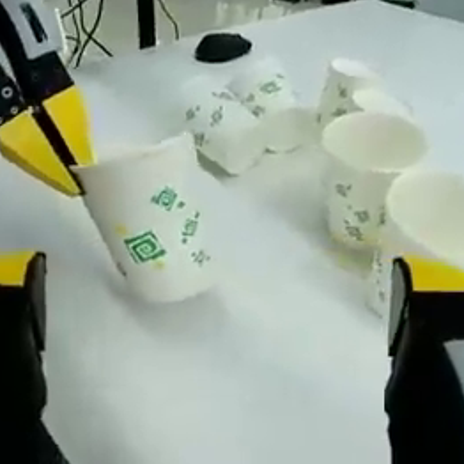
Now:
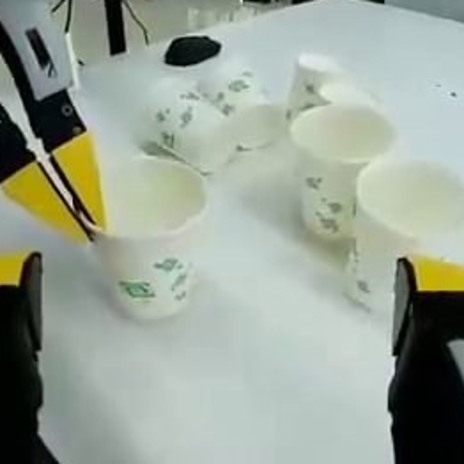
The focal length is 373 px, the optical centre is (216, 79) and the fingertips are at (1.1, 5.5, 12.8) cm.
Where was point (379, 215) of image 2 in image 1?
[409, 227]
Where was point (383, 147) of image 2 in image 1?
[414, 158]
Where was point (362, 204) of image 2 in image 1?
[391, 216]
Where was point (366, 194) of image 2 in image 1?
[396, 206]
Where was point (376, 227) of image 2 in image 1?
[404, 240]
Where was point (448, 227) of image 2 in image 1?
out of view
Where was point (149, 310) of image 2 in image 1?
[161, 311]
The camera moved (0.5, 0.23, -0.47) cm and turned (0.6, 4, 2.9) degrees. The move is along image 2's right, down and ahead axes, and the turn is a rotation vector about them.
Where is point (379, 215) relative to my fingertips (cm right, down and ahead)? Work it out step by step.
In image 1: (409, 227)
Lens distortion: too large to triangulate
Depth ≈ 17.1 cm
Right of the camera ≈ 8.5 cm
Down from the camera ≈ 7.0 cm
Offset = (right, down, depth) - fingertips = (8.5, 7.0, 17.1) - (1.1, 5.5, 12.8) = (7.4, 1.5, 4.3) cm
Between the fingers? no
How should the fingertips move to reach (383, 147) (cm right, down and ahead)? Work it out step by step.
In image 1: (414, 158)
Lens distortion: too large to triangulate
Depth ≈ 22.0 cm
Right of the camera ≈ 10.7 cm
Down from the camera ≈ 4.4 cm
Offset = (right, down, depth) - fingertips = (10.7, 4.4, 22.0) - (1.1, 5.5, 12.8) = (9.6, -1.1, 9.2) cm
Between the fingers? no
